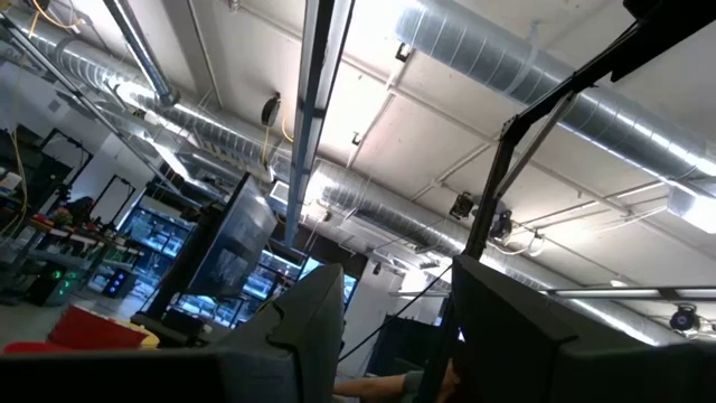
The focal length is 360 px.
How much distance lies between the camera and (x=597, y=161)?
8.865 feet

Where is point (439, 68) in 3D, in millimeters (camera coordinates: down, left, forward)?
(-929, -533, 2463)

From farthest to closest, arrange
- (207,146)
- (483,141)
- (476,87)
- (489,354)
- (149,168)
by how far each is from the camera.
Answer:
(149,168) > (207,146) > (483,141) > (476,87) > (489,354)

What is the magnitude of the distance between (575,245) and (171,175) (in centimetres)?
537.0

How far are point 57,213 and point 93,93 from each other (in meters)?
1.461

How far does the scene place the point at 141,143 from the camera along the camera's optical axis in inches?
195.74

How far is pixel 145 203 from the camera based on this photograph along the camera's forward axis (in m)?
5.057

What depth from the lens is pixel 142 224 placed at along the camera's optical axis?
4.959 meters

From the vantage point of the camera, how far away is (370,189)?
4.165 metres

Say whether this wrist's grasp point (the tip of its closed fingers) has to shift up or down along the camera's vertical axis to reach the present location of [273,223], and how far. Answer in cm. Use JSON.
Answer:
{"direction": "down", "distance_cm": 6.4}

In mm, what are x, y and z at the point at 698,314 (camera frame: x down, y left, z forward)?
(1094, -3396, 3609)

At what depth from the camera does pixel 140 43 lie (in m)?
2.968

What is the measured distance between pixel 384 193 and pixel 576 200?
1929 millimetres

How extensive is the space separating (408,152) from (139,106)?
113.58 inches

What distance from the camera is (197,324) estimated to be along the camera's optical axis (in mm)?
1105

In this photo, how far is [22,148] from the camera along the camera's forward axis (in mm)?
3735

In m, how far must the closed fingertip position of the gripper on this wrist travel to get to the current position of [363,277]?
5.303

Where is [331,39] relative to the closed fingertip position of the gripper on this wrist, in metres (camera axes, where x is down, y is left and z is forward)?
(-0.810, 0.150, 1.617)

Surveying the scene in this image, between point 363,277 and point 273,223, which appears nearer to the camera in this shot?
point 273,223

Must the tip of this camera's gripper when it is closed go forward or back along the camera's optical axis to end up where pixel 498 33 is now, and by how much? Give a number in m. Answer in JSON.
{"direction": "forward", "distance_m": 1.533}

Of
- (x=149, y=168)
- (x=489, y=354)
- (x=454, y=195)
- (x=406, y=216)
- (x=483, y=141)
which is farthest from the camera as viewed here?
(x=149, y=168)

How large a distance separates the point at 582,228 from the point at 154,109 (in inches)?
177.58

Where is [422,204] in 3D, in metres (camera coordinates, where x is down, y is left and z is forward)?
(-0.010, -0.716, 4.237)

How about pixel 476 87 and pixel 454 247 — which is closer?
pixel 476 87

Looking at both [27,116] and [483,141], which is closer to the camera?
[483,141]

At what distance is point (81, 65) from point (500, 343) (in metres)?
4.710

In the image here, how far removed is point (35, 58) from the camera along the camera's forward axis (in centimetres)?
357.2
